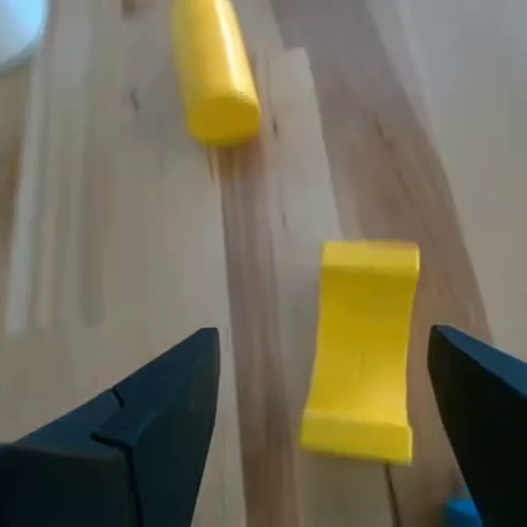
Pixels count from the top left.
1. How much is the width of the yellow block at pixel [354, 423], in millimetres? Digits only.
28
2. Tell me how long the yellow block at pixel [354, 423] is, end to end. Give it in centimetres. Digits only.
6.1
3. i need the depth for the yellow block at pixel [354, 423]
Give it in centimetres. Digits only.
12.9
